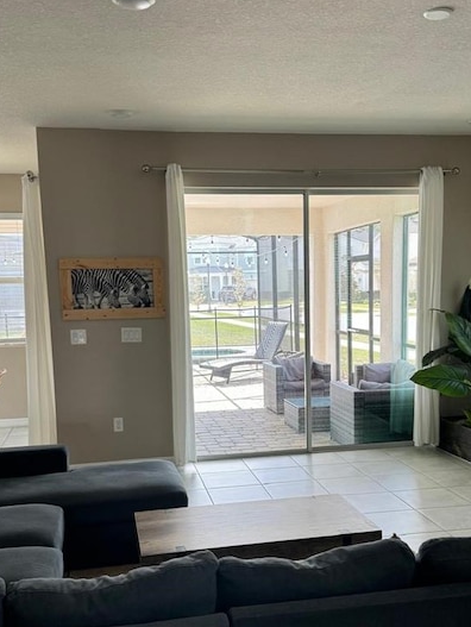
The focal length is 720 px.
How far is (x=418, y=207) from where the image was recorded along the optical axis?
6.52 m

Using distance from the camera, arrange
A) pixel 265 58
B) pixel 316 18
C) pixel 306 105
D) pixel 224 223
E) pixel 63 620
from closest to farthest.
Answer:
pixel 63 620
pixel 316 18
pixel 265 58
pixel 306 105
pixel 224 223

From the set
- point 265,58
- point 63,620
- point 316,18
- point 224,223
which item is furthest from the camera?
point 224,223

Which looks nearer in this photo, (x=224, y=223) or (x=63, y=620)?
(x=63, y=620)

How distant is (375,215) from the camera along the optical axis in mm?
6546

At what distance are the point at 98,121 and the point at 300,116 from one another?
155 cm

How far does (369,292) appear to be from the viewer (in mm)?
6556

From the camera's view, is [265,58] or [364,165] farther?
[364,165]

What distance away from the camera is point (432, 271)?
638 centimetres

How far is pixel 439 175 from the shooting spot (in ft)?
20.9

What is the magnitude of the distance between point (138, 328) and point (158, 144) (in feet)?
4.99

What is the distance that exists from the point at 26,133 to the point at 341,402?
3.58 metres

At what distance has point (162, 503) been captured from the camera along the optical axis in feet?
12.5

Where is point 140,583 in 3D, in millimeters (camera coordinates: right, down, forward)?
(-251, 715, 1851)

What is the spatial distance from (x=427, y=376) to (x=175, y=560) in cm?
436

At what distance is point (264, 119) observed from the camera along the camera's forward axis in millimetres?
5693

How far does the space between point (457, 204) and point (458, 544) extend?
16.2 feet

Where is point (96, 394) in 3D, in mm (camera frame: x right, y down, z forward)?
(-1162, 685, 6032)

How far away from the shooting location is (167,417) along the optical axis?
617 centimetres

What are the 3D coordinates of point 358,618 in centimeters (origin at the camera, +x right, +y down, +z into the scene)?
(33, 81, 184)

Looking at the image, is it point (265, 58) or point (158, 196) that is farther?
point (158, 196)

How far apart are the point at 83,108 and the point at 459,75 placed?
255 centimetres

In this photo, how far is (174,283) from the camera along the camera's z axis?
6.03 metres
